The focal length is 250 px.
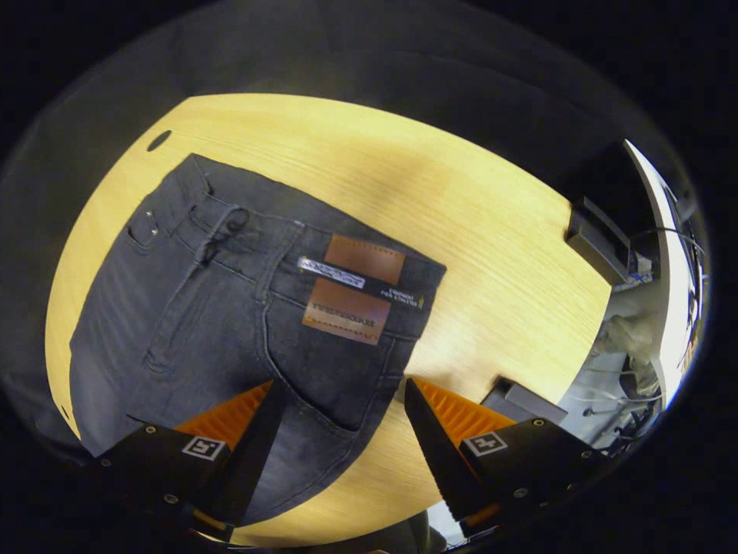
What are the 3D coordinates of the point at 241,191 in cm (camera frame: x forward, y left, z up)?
(17.2, 10.3, 8.1)

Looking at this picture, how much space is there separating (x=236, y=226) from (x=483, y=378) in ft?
0.70

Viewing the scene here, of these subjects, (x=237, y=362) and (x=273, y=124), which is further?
(x=273, y=124)

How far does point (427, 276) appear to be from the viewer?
14.8 cm

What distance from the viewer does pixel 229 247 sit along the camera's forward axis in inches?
6.26

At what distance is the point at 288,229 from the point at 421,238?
0.09m

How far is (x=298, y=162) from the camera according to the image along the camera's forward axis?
0.573 ft

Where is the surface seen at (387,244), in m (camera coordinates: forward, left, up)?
(0.154, -0.012, 0.023)

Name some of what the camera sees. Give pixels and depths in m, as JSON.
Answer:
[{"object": "light wooden tabletop", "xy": [473, 231], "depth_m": 0.152}, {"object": "back pocket", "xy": [335, 378], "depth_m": 0.137}, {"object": "waist", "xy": [320, 262], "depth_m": 0.152}]

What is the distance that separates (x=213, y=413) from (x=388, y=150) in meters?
0.23

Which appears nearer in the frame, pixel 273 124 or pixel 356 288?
pixel 356 288

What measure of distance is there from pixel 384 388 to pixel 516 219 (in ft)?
0.52

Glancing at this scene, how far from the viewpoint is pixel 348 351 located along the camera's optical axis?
0.14 meters

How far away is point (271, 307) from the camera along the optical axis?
147 mm

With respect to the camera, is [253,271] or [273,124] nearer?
[253,271]

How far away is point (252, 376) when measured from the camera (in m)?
0.14

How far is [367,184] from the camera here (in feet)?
0.54

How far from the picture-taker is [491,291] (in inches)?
5.69
